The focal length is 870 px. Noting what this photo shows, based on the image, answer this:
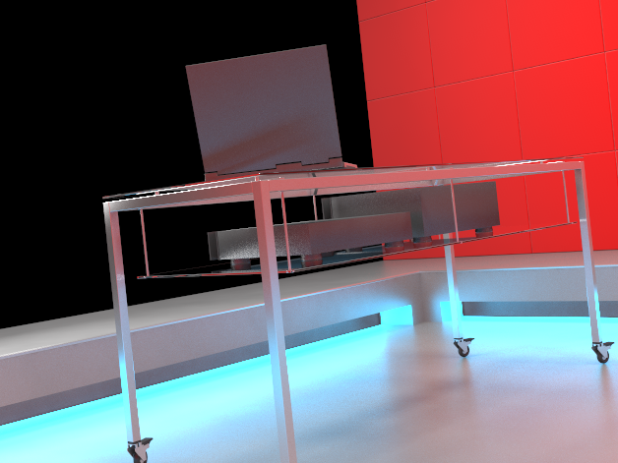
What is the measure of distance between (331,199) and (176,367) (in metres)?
1.12

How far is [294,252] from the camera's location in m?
2.17

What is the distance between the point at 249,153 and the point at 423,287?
2431mm

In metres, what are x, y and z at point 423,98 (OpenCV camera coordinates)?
(0.67, -0.79, 5.21)

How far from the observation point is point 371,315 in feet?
14.4

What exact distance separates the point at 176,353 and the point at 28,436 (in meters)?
0.68

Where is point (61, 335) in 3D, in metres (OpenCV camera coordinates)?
(-0.88, 0.37, 3.06)

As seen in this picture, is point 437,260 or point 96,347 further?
point 437,260

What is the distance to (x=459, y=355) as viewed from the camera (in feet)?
11.1

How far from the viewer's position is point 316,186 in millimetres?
1922

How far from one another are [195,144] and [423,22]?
1.68 meters

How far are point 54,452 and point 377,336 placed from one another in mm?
1920

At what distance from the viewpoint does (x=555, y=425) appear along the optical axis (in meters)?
2.27

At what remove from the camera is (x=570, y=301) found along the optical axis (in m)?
4.10

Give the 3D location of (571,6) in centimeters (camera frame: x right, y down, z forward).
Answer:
(135, -116, 459)

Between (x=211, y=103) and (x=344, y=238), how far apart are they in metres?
0.49

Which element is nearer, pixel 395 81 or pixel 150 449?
pixel 150 449

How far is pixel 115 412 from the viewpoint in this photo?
2882mm

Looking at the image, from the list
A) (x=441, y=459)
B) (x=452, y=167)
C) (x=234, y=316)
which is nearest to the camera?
(x=441, y=459)

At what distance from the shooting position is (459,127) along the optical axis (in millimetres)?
5073

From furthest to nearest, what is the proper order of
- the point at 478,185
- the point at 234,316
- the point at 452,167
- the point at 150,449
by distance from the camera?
1. the point at 234,316
2. the point at 478,185
3. the point at 452,167
4. the point at 150,449

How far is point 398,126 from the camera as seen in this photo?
5.34m

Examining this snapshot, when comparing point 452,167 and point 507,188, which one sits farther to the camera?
point 507,188
